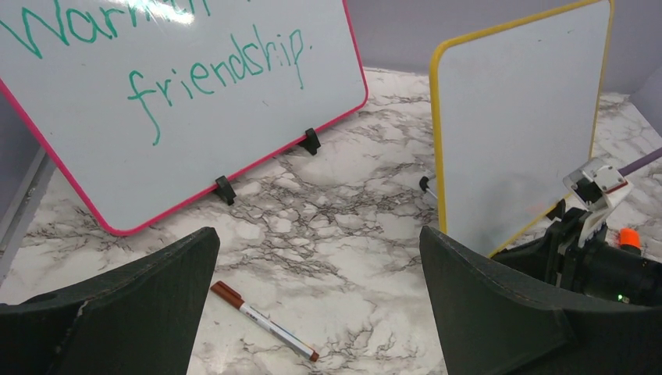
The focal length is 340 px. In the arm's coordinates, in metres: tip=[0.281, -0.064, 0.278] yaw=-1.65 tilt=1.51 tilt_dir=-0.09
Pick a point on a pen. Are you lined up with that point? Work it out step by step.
Pen: at (265, 322)
Spot straight below the gripper: (281, 356)
Gap right in the picture ≈ -0.021 m
Gap up in the picture ≈ 0.031 m
Picture right, in the arm's axes = (cos(yaw), sin(yaw)) = (cos(-1.65), sin(-1.65)) = (-0.079, -0.997)
Picture up, in the arm's axes = (-sin(yaw), cos(yaw)) = (0.997, -0.079)
Move = gap right × picture right + gap up × picture up = -0.021 × (-0.079, -0.997) + 0.031 × (0.997, -0.079) = (0.033, 0.018) m
New position = tip + move = (0.281, -0.064) + (0.033, 0.018) = (0.314, -0.046) m
Distance to move = √(0.033² + 0.018²) = 0.038 m
Lined up (within 0.02 m)? 0.038 ≥ 0.02, so no
